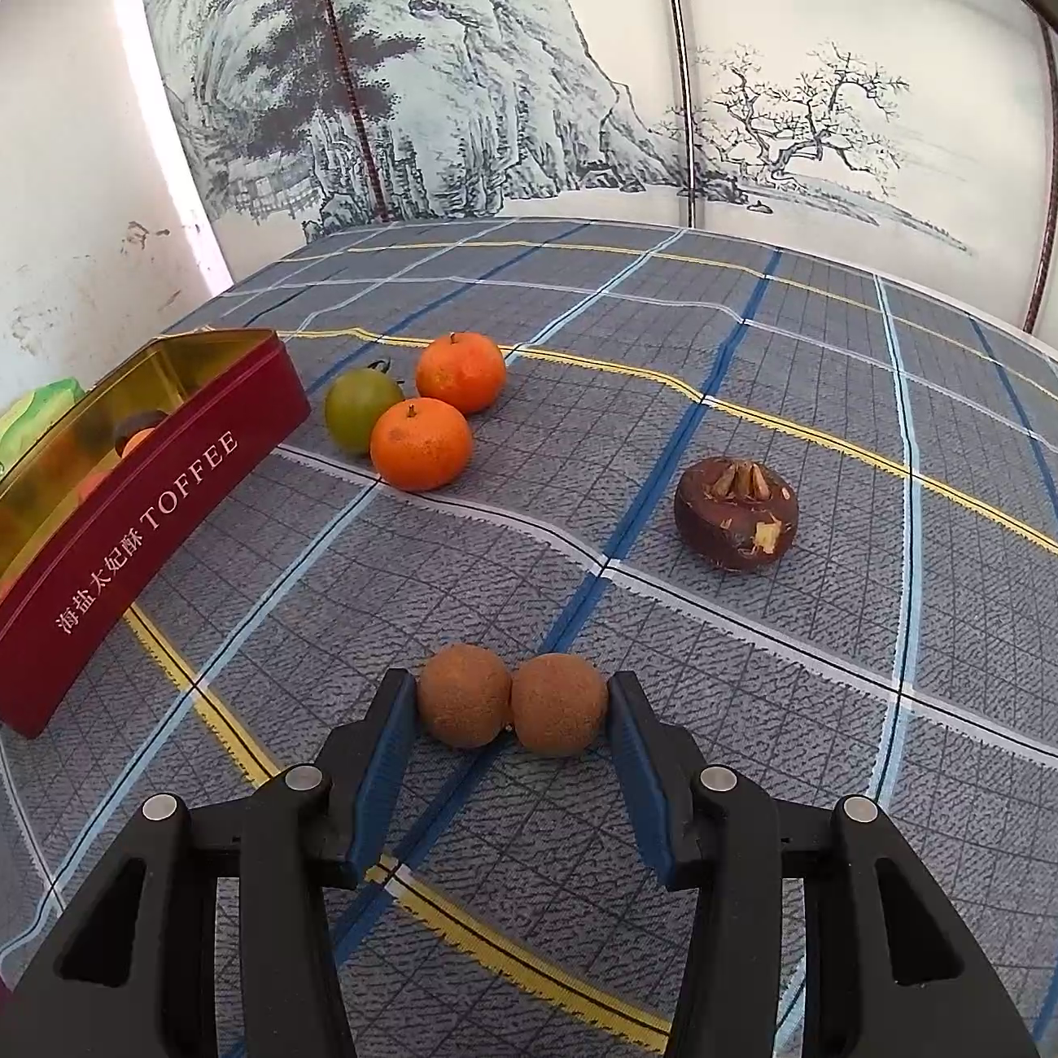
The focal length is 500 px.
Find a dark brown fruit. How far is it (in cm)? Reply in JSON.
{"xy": [557, 692], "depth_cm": 11.0}
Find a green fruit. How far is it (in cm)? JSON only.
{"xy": [359, 395], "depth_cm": 19.5}
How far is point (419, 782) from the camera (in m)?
0.119
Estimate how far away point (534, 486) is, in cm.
18.6
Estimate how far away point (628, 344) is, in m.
0.254
